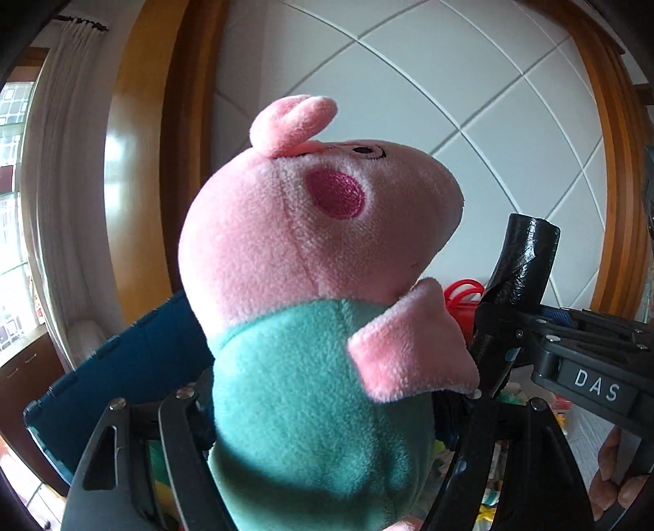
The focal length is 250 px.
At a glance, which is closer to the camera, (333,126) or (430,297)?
(430,297)

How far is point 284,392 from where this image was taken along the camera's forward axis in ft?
0.209

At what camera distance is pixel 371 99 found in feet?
1.921

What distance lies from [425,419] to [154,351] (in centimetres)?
48.9

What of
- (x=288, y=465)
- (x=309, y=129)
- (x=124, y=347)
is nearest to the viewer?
(x=288, y=465)

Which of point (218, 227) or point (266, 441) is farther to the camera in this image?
point (218, 227)

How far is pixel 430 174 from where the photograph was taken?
0.091 metres

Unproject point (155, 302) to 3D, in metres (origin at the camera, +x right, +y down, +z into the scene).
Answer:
(-0.525, 0.108, 0.636)

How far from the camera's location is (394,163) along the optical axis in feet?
0.292

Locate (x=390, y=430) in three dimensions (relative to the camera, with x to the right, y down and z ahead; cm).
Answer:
(1.9, 4.8, 6.1)

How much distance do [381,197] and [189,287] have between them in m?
0.076

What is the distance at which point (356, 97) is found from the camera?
587 mm

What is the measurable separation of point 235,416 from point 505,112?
3.057 ft

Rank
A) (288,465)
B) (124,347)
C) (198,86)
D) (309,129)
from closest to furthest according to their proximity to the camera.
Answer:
(288,465) → (309,129) → (124,347) → (198,86)

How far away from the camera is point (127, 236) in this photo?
1.924 feet

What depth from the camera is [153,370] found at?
362 millimetres

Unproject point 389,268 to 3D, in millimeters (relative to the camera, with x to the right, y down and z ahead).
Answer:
(21, 1, 81)

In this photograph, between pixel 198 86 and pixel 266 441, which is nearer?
pixel 266 441

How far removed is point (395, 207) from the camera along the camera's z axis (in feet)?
0.269

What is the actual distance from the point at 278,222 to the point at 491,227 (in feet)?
2.561

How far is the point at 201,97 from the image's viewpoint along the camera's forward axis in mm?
510

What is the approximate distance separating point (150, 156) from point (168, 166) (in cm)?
6.7
